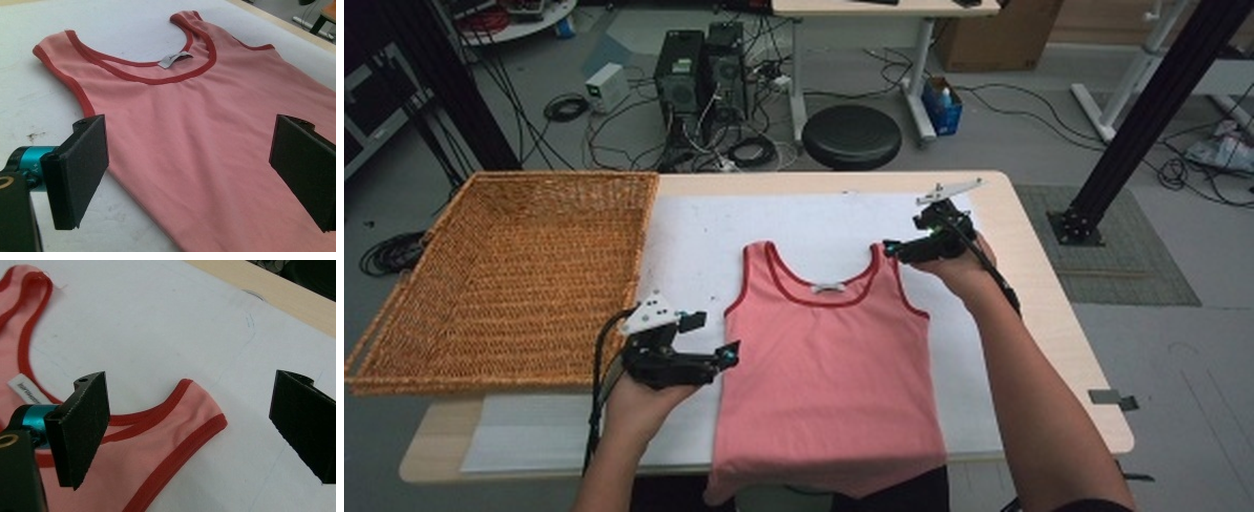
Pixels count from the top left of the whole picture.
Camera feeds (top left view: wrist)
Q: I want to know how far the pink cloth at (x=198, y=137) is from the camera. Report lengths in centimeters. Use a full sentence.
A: From the viewpoint of this photo, the pink cloth at (x=198, y=137) is 22.3 centimeters away.
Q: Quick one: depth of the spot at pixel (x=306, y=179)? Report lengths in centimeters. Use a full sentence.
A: Measured from the camera, the spot at pixel (x=306, y=179) is 8.4 centimeters away.
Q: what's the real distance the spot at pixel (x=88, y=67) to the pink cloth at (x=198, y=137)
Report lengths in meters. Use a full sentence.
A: The direct distance between the spot at pixel (x=88, y=67) and the pink cloth at (x=198, y=137) works out to 0.146 meters.
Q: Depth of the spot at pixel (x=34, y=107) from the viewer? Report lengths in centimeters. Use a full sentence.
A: The range from the camera to the spot at pixel (x=34, y=107) is 21.1 centimeters.
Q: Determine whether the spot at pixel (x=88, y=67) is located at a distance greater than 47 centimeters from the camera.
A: No
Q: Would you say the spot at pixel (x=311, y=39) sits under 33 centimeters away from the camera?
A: No
